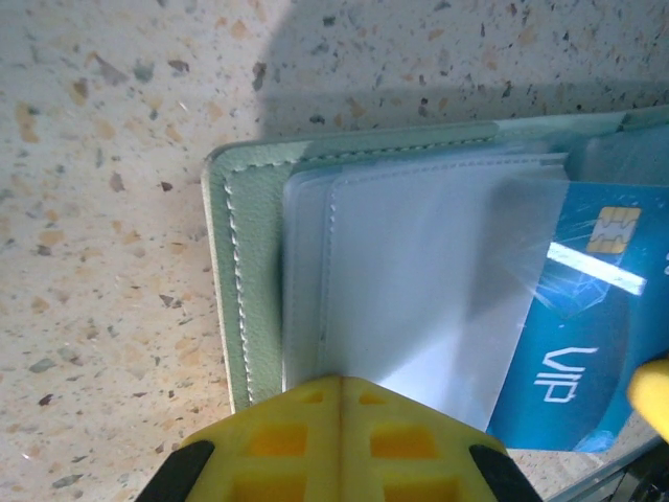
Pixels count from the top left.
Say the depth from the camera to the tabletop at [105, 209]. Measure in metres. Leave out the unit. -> 0.062
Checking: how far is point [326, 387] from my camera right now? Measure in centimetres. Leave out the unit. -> 8.3
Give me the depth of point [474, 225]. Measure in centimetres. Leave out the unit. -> 9.2
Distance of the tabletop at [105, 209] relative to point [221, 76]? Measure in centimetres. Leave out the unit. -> 2.7
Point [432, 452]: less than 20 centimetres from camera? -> Yes.
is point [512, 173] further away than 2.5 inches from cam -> Yes.
